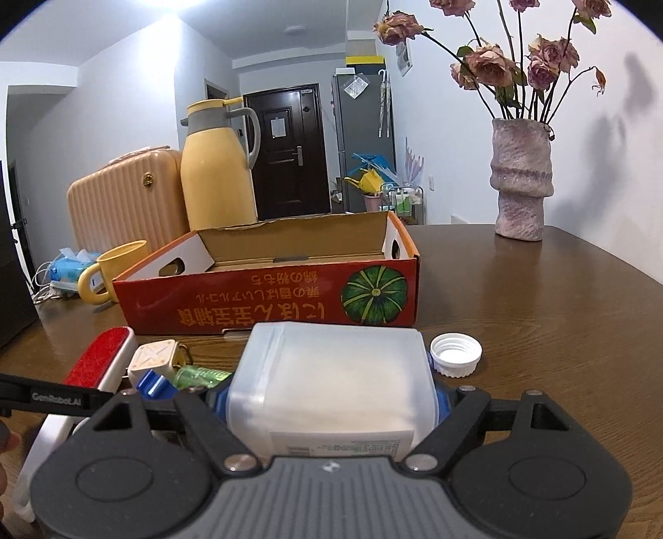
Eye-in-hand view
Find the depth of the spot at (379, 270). The camera is 255mm from the spot at (379, 270).
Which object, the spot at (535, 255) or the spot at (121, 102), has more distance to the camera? Looks like the spot at (121, 102).
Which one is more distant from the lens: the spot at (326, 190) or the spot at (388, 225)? Looks like the spot at (326, 190).
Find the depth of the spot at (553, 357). Roughly 214mm from the viewpoint.
